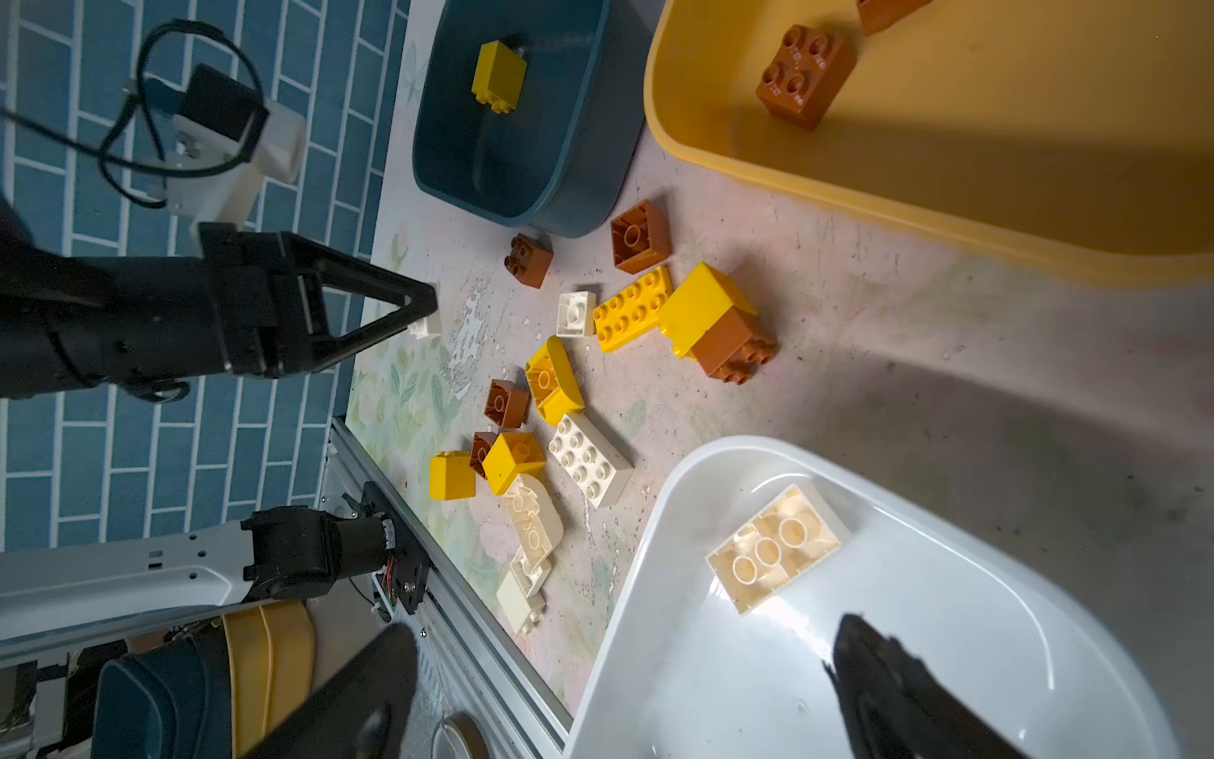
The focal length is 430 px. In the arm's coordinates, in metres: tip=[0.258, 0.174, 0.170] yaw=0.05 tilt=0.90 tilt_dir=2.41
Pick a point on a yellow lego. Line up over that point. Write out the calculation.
Yellow lego: pixel (497, 78)
Going straight down, the gripper lands at: (812, 542)
Offset right in the picture ~ -0.246 m
Offset up in the picture ~ 0.353 m
Picture right, in the arm's axes = (cos(yaw), sin(yaw)) = (cos(0.05), sin(0.05)) = (0.999, 0.050)
Picture up, in the arm's axes = (-sin(yaw), cos(yaw)) = (-0.050, 0.999)
Move = offset right * picture right + offset up * picture up = -0.246 * (0.999, 0.050) + 0.353 * (-0.050, 0.999) = (-0.263, 0.340) m
New position = tip + move = (0.258, 0.174) + (-0.263, 0.340) = (-0.005, 0.514) m
Length of the move = sqrt((-0.263)**2 + 0.340**2) = 0.430 m
Already lined up (within 0.02 m)? 0.430 >= 0.02, so no
